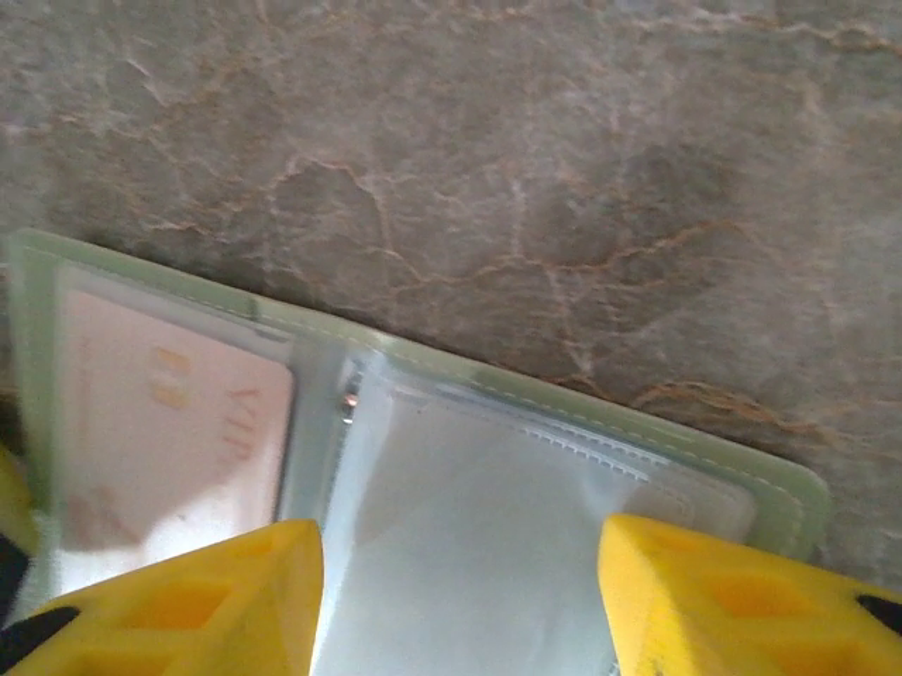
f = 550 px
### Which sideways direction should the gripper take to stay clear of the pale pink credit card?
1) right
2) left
1

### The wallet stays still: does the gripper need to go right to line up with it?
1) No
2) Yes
1

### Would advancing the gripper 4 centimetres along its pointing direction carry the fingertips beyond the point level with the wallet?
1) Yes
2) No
1

